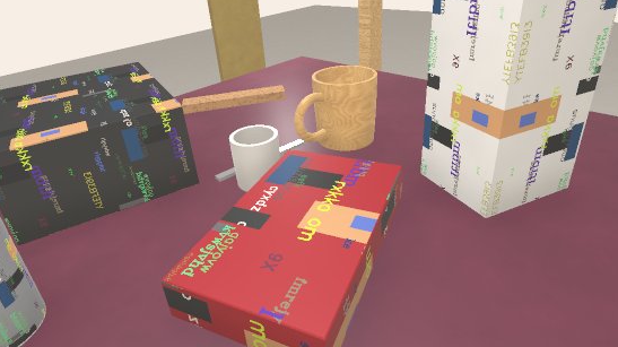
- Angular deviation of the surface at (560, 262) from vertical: 90°
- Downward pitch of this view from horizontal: 31°
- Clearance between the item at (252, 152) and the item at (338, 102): 2.9 cm
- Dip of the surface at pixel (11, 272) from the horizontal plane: 90°
